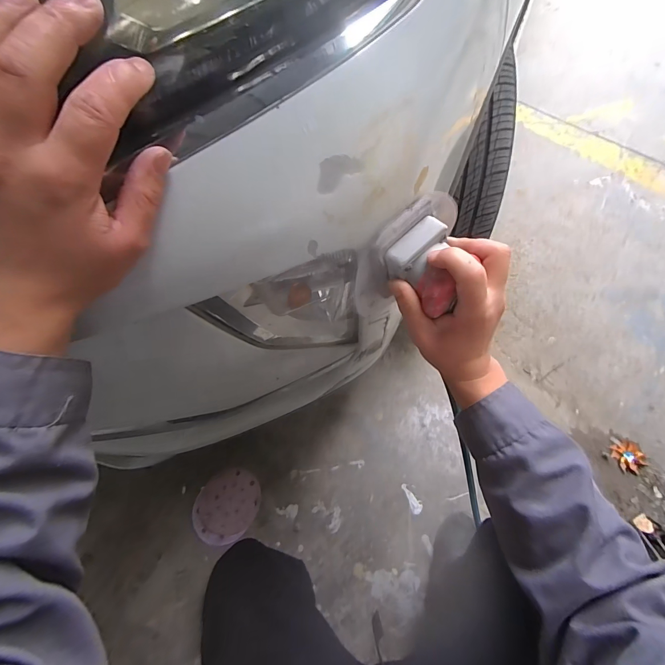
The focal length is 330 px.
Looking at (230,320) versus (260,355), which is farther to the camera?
(260,355)

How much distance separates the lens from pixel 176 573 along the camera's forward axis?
752 mm

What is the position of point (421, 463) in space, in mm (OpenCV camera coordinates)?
(231, 341, 852)

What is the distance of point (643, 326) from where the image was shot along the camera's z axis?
1.02 metres

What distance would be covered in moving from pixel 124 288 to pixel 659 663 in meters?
0.44

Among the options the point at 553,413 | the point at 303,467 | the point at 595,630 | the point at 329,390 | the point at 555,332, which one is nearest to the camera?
the point at 595,630

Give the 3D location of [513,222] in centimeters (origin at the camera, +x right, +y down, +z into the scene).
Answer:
(74.7, -45.4, 135.4)

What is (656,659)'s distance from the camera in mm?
213

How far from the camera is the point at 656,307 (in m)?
1.04

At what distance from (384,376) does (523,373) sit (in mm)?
434

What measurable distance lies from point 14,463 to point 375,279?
0.31 metres

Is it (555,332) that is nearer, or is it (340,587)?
(340,587)

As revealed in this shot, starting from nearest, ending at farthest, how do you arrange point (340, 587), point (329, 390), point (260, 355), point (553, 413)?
1. point (260, 355)
2. point (329, 390)
3. point (340, 587)
4. point (553, 413)

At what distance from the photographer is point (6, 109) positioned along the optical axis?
0.16 metres

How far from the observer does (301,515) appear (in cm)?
79.9

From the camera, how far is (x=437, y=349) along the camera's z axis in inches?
12.29

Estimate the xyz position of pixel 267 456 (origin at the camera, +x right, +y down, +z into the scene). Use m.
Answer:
(-0.171, 0.328, 0.866)

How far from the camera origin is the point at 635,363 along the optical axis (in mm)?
957

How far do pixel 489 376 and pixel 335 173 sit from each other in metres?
0.23

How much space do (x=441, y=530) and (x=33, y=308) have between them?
2.790 feet

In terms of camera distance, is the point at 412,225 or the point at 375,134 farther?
the point at 412,225

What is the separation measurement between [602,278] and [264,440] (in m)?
1.23

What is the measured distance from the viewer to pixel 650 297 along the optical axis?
106.2 cm
